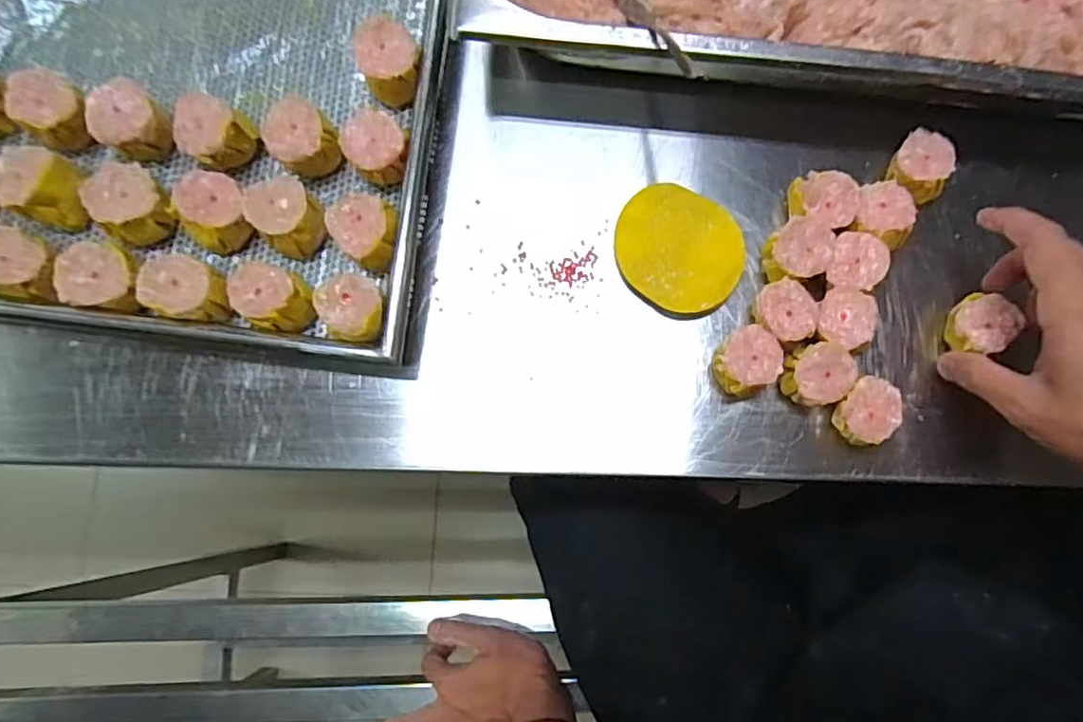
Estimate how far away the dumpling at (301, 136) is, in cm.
37.5
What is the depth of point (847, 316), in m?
0.374
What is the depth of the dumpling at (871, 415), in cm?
38.5
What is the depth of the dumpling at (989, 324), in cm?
39.3
